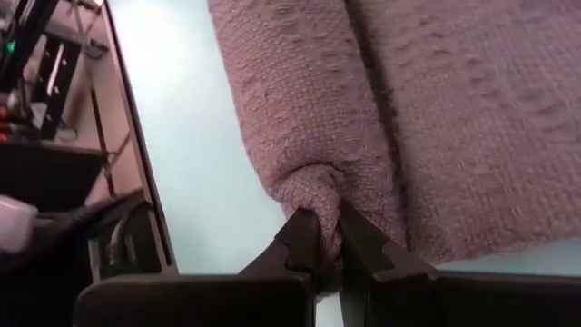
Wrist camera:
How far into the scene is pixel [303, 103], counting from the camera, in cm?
10.6 cm from the camera.
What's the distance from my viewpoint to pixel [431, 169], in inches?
Roughly 4.3 in from the viewpoint.
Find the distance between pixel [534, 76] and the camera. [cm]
Pixel [534, 76] sits about 9.8 cm away.
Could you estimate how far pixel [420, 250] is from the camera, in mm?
It's about 110 mm away.
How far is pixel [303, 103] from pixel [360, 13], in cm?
I get 6.2 cm.
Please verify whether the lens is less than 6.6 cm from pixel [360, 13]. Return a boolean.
false
